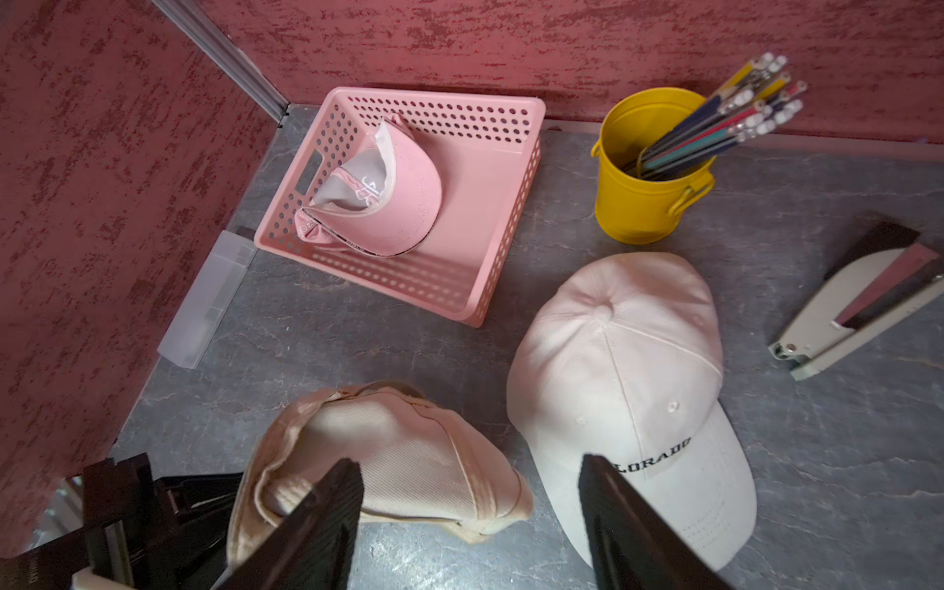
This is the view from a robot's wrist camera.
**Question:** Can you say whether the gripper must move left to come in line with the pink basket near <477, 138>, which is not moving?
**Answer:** no

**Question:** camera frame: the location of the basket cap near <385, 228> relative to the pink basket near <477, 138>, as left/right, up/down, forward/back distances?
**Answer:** 13 centimeters left, 12 centimeters down, 1 centimeter back

